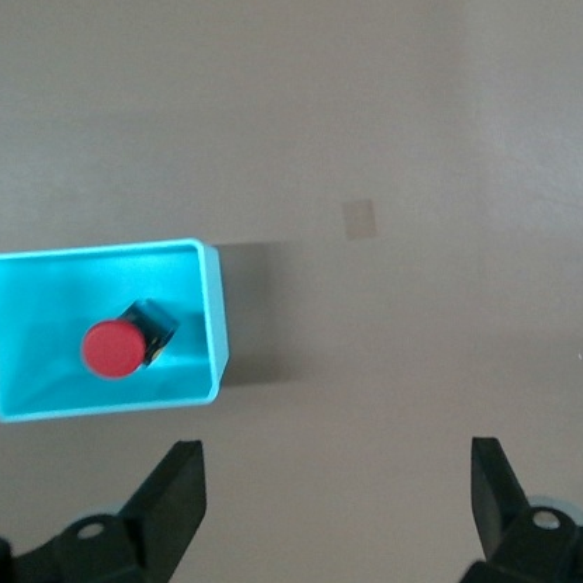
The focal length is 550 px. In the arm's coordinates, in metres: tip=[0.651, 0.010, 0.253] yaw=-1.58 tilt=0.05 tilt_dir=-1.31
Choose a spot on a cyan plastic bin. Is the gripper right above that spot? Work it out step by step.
Cyan plastic bin: at (42, 299)
Going straight down, the gripper lands at: (345, 307)
Error right in the picture ≈ -0.228 m
Error up in the picture ≈ 0.014 m
Picture right, in the arm's axes = (cos(yaw), sin(yaw)) = (cos(-1.58), sin(-1.58)) = (-0.009, -1.000)
Picture up, in the arm's axes = (-sin(yaw), cos(yaw)) = (1.000, -0.009)
Move = error right · picture right + error up · picture up = -0.228 · (-0.009, -1.000) + 0.014 · (1.000, -0.009) = (0.016, 0.228) m
Target = tip + move = (0.651, 0.010) + (0.016, 0.228) = (0.667, 0.238) m
Length of the move = √(0.016² + 0.228²) = 0.229 m
Lined up (within 0.02 m)? 0.229 ≥ 0.02, so no
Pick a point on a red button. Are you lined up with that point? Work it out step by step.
Red button: at (114, 344)
Going straight down, the gripper lands at: (345, 307)
Error right in the picture ≈ -0.146 m
Error up in the picture ≈ -0.005 m
Picture right, in the arm's axes = (cos(yaw), sin(yaw)) = (cos(-1.58), sin(-1.58)) = (-0.009, -1.000)
Picture up, in the arm's axes = (-sin(yaw), cos(yaw)) = (1.000, -0.009)
Move = error right · picture right + error up · picture up = -0.146 · (-0.009, -1.000) + (-0.005) · (1.000, -0.009) = (-0.004, 0.146) m
Target = tip + move = (0.651, 0.010) + (-0.004, 0.146) = (0.647, 0.156) m
Length of the move = √((-0.004)² + 0.146²) = 0.146 m
Lined up (within 0.02 m)? 0.146 ≥ 0.02, so no
